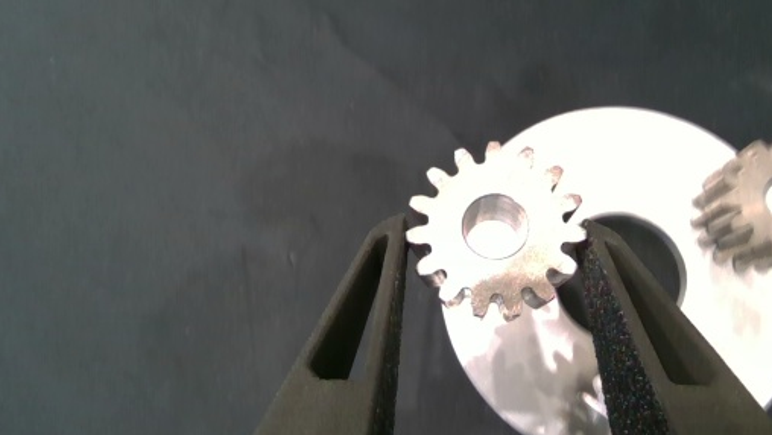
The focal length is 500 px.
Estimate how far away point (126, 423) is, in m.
0.20
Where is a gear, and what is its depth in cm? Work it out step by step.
Position in the image: (493, 219)
Edges: (476, 315), (510, 158)
Apparent size = √((510 - 476)² + (315 - 158)²) = 161 px
True size ≈ 3.7 cm
Distance from the camera = focal length · true size / apparent size = 500 · 3.7 / 161 = 11.5 cm
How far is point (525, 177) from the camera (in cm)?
11.3
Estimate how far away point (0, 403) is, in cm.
20.3
